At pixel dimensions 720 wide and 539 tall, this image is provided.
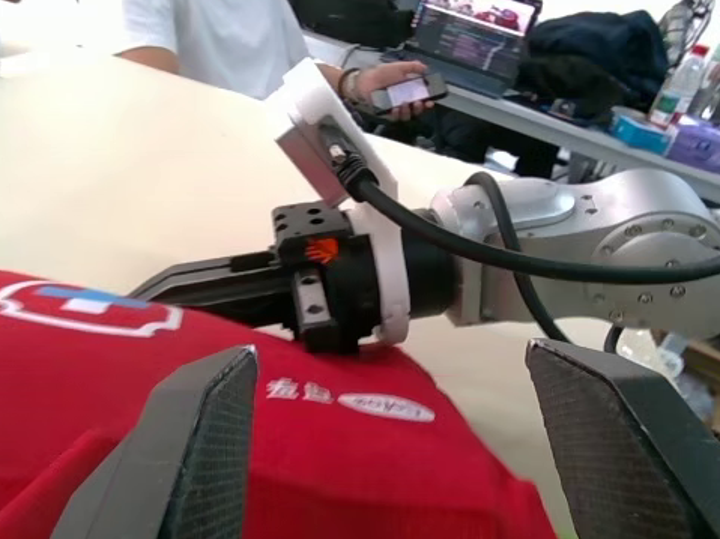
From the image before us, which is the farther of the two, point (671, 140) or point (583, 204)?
point (671, 140)

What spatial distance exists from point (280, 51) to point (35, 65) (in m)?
0.562

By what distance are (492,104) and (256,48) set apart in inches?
22.24

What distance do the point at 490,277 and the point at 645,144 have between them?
46.79 inches

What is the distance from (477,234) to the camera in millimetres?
223

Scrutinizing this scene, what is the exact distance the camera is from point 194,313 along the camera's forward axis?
182 mm

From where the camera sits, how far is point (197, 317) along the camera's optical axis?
7.07 inches

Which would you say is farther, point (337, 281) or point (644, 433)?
point (337, 281)

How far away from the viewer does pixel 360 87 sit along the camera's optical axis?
3.611 feet

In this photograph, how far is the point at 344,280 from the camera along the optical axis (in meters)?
0.214

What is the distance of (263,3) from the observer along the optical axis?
40.63 inches

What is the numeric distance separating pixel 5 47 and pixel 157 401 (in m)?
0.702

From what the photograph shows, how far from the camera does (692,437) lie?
0.223 ft

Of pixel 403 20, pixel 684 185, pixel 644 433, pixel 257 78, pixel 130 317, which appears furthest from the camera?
pixel 403 20

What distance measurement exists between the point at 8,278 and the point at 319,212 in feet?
0.364

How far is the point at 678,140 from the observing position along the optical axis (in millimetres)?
1240

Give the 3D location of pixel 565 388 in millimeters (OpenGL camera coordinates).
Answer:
(34, -20, -97)

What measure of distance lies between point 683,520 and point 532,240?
174 mm

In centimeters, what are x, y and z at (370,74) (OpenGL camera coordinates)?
(1.8, 35.3, -109.3)

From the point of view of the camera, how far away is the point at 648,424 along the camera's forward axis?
0.070 m

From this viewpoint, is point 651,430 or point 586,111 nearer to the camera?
point 651,430

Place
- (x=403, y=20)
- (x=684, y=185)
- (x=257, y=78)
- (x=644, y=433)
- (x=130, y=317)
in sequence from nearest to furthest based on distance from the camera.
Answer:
(x=644, y=433), (x=130, y=317), (x=684, y=185), (x=257, y=78), (x=403, y=20)

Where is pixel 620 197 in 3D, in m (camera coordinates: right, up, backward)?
(0.102, 0.028, -0.235)
